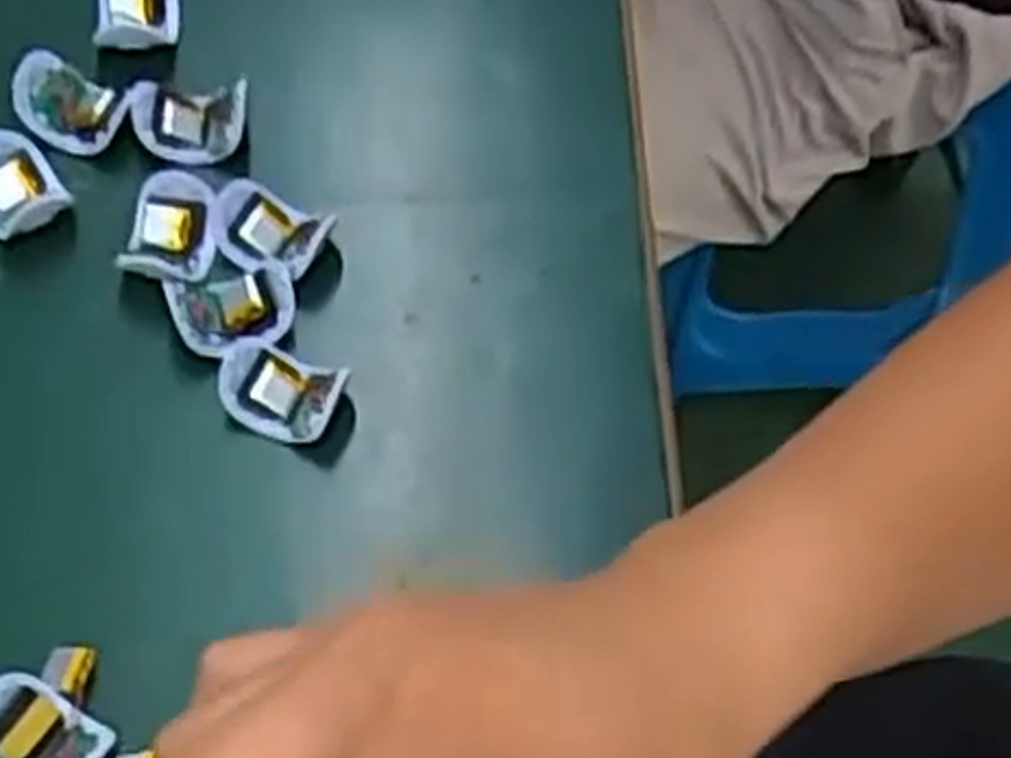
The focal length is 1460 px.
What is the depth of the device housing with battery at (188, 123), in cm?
55.2
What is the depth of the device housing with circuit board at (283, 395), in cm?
50.2
